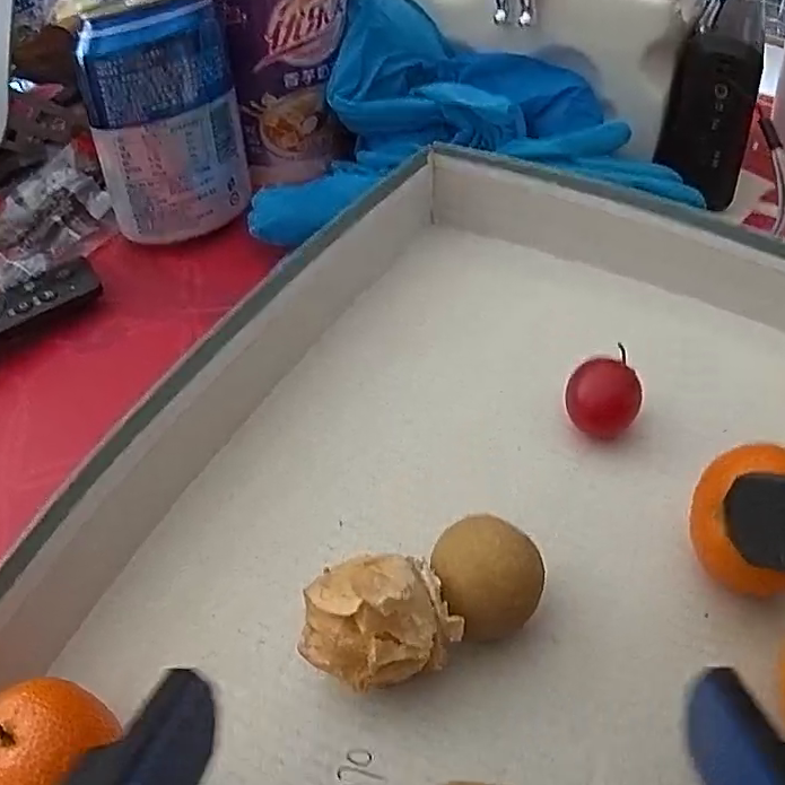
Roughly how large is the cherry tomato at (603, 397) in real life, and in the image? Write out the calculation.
Real size ≈ 2.1 cm
Endpoints: (585, 361), (621, 433)
Size in pixels = √((621 − 585)² + (433 − 361)²) = 80 px
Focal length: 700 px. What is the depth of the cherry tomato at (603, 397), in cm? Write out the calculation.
Depth = focal length × real size ÷ size in pixels = 700 × 2.1 ÷ 80 = 18.4 cm
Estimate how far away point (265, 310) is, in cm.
18.7
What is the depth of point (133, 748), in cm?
8.1
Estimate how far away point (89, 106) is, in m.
0.214
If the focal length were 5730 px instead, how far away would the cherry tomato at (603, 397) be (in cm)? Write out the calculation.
Depth = focal length × real size ÷ size in pixels = 5730 × 2.1 ÷ 80 = 150.4 cm
